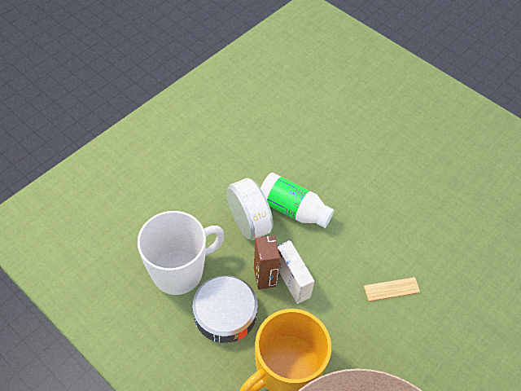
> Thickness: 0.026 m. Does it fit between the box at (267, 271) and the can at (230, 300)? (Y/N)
N
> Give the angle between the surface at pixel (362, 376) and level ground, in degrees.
About 84°
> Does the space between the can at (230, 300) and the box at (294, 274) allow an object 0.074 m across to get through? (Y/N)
N
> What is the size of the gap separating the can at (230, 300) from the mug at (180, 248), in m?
About 0.011 m
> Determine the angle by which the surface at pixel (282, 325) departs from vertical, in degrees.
About 3°
